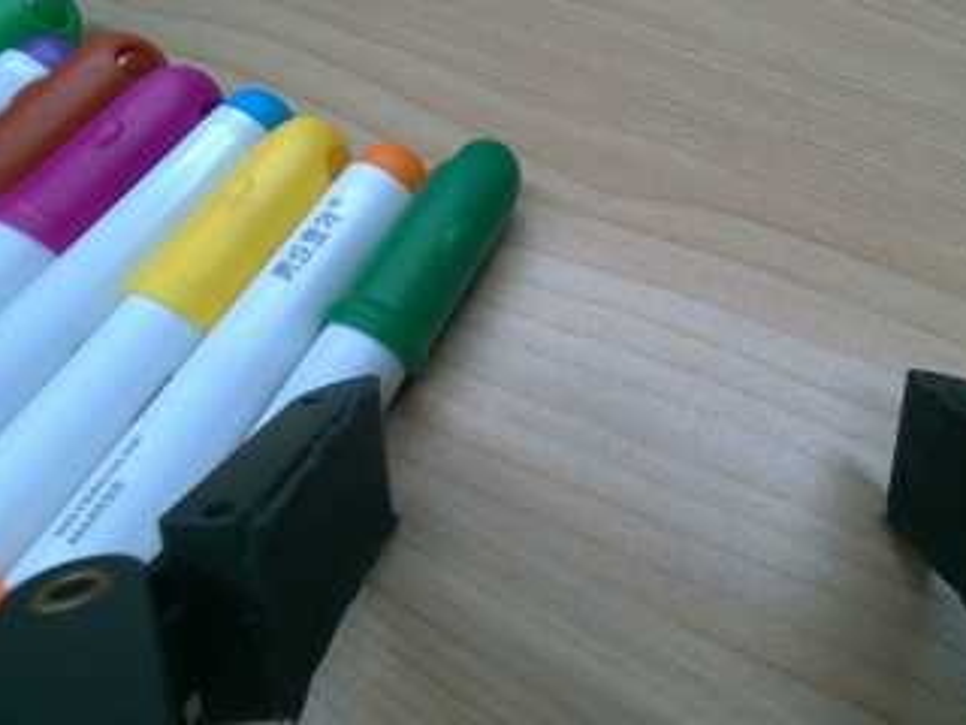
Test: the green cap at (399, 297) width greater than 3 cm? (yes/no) No
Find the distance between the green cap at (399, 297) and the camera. 9.2 cm
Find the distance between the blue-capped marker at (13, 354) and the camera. 9.4 cm
